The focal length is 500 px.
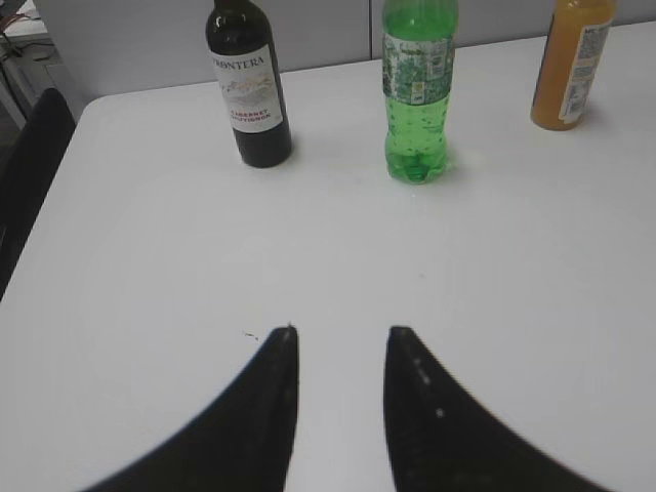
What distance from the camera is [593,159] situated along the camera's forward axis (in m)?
0.532

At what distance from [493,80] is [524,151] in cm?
15.0

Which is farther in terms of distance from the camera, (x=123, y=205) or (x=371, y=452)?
(x=123, y=205)

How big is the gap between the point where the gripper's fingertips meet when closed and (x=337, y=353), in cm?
28.0

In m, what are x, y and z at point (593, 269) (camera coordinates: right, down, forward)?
(0.223, 0.032, 0.431)

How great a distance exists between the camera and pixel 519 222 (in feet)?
1.560

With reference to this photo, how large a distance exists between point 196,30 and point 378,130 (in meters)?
0.276

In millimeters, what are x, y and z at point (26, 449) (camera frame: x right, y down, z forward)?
(-215, 154, 357)

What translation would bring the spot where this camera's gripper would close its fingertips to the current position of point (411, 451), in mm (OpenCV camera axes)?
(12, 7, -30)

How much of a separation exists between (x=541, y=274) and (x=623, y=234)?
93mm

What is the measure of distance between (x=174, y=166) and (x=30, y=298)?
202mm

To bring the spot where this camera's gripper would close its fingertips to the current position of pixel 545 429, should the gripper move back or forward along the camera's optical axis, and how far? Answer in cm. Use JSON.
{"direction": "forward", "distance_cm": 22.1}

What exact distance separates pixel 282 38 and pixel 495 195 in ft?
1.187

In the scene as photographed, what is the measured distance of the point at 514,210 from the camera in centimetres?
48.7

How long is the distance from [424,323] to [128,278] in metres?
0.269

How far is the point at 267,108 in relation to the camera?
20.33 inches

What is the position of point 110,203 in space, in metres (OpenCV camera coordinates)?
(-0.234, -0.030, 0.536)

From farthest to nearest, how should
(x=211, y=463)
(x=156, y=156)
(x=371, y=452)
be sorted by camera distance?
(x=156, y=156) > (x=371, y=452) > (x=211, y=463)

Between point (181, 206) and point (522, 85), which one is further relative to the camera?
point (522, 85)

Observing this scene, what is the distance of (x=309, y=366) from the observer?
1.267 ft

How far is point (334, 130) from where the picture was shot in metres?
0.602

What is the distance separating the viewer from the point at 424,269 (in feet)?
1.460

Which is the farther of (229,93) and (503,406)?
(229,93)

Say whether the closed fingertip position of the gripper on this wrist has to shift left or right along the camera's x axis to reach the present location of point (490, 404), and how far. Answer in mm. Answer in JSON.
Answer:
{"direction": "right", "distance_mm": 109}

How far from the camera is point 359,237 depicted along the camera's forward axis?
478 mm

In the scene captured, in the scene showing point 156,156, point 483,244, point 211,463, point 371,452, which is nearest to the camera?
point 211,463

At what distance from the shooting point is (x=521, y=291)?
16.56 inches
